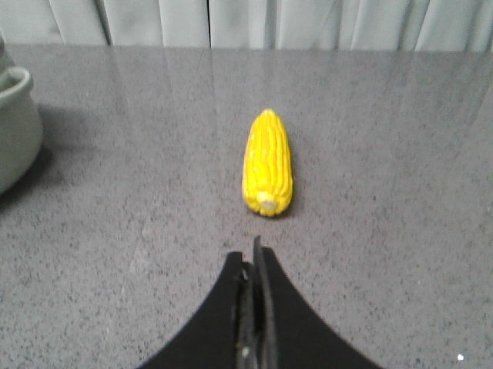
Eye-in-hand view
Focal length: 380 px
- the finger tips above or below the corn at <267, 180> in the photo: below
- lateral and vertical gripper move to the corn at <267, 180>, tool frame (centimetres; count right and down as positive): [1.8, 6.1]
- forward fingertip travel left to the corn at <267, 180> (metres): 0.242
